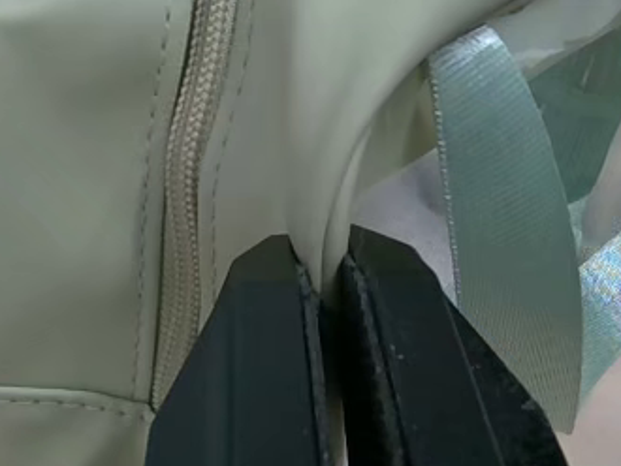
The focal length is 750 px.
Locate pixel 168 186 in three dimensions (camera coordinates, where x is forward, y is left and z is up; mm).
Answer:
(115, 22, 7)

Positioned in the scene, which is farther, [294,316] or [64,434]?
[64,434]

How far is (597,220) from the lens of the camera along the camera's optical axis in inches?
7.97

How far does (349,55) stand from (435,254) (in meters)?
0.043

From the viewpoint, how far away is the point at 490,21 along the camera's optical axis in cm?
12.0

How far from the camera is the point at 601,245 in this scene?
0.699ft

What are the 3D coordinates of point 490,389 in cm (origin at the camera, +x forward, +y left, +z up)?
(6.9, -1.6, -1.4)

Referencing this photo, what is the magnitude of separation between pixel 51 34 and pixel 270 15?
0.035 m

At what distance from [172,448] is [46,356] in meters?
0.076

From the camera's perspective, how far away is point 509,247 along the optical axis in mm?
130

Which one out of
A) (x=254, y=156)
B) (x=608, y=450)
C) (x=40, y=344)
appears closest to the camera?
(x=254, y=156)

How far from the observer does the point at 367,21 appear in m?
0.098

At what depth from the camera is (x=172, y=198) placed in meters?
0.115

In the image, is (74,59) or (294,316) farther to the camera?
(74,59)

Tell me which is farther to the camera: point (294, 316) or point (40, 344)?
point (40, 344)

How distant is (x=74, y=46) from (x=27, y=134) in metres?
0.017

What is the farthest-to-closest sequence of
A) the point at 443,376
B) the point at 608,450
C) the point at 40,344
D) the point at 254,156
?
the point at 608,450 → the point at 40,344 → the point at 254,156 → the point at 443,376

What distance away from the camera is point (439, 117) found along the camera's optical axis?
11.3cm

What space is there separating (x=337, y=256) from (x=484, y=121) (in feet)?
0.145

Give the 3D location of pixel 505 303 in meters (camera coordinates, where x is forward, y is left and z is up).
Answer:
(0.135, -0.034, -0.012)

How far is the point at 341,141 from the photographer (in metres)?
0.087

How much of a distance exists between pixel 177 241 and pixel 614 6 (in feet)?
0.345

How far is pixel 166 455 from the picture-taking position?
0.063 m
